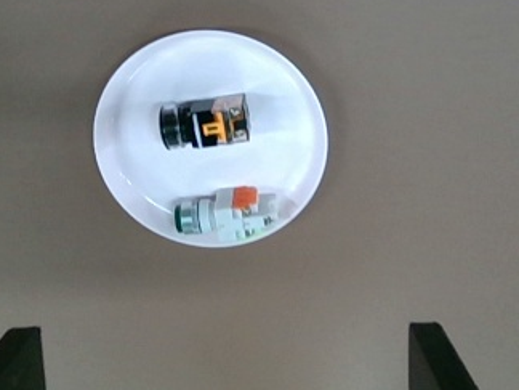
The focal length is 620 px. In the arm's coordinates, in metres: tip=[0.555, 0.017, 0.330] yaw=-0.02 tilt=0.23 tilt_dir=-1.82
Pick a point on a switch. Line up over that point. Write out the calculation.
Switch: at (226, 212)
Going straight down, the gripper lands at: (268, 50)
Gap right in the picture ~ -0.034 m
Gap up in the picture ~ -0.128 m
Picture right, in the arm's axes = (cos(yaw), sin(yaw)) = (cos(-0.02), sin(-0.02)) = (1.000, -0.020)
Picture up, in the arm's axes = (-sin(yaw), cos(yaw)) = (0.020, 1.000)
Move = gap right * picture right + gap up * picture up = -0.034 * (1.000, -0.020) + (-0.128) * (0.020, 1.000) = (-0.037, -0.127) m
Goal = tip + move = (0.555, 0.017) + (-0.037, -0.127) = (0.518, -0.110) m
Length of the move = sqrt((-0.037)**2 + (-0.127)**2) = 0.132 m
Lined up to begin with (within 0.02 m)? 0.132 >= 0.02, so no
